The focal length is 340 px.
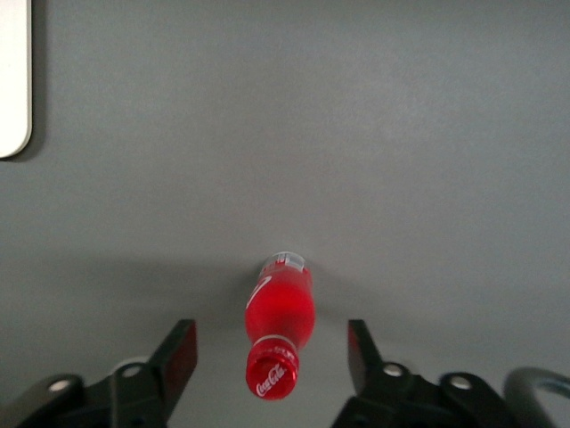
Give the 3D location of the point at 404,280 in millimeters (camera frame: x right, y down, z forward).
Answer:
(119, 68, 354)

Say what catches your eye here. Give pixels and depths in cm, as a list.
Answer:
- bottle [279,308]: 22.1 cm

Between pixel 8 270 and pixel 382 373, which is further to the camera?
pixel 8 270

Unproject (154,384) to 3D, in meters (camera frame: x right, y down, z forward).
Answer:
(-0.042, 0.053, 0.107)

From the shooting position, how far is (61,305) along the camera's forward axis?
362 mm

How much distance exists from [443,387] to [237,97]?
308 millimetres

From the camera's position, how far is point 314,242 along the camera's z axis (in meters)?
0.351

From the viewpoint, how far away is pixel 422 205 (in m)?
0.346

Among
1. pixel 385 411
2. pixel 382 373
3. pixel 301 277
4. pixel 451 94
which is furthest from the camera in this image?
pixel 451 94

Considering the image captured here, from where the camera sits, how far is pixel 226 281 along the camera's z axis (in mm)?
356

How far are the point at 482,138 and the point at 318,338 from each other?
0.861ft

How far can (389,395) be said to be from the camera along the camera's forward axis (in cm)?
9.0

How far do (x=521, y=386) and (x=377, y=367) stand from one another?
36.8 cm

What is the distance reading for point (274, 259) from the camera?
0.334m

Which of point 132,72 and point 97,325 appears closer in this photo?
point 132,72

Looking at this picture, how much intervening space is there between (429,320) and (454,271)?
58 mm

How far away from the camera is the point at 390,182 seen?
1.129 feet

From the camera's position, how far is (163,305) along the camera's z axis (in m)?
0.360
